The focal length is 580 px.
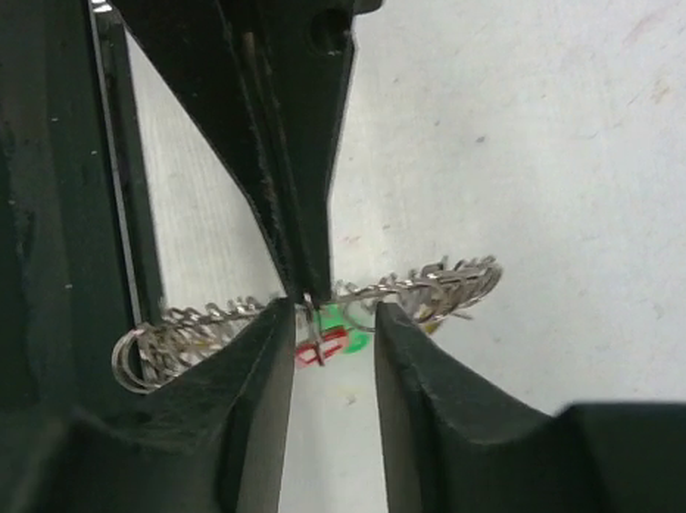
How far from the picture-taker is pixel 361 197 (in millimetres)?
379

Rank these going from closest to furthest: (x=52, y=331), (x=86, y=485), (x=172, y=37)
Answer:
(x=86, y=485) → (x=172, y=37) → (x=52, y=331)

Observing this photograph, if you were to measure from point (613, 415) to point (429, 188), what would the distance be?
353 mm

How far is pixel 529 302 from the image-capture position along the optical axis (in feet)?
1.234

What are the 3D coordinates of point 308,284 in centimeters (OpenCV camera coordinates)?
(-0.9, 0.7, 15.7)

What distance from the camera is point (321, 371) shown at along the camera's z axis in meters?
0.373

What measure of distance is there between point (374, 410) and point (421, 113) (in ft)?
0.643

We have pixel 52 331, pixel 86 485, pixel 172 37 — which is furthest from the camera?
pixel 52 331

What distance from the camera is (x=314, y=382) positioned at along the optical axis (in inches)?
14.66

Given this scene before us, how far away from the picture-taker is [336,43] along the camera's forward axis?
11.0 cm

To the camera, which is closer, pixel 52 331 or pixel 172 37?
pixel 172 37

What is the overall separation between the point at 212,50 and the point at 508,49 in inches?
12.86

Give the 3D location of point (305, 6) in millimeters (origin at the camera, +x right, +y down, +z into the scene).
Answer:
(-7, -44, 101)

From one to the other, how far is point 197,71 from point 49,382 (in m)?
0.328

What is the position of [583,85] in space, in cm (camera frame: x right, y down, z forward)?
(16.2, -11.5, 38.4)

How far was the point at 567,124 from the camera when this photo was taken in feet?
1.256

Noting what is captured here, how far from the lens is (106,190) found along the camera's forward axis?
1.246ft

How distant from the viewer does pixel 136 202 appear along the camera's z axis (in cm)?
38.1

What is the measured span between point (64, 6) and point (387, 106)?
0.750 feet

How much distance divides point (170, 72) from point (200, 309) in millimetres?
280

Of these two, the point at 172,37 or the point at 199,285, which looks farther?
the point at 199,285

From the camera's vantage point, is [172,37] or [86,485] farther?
[172,37]

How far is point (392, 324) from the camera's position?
0.417ft
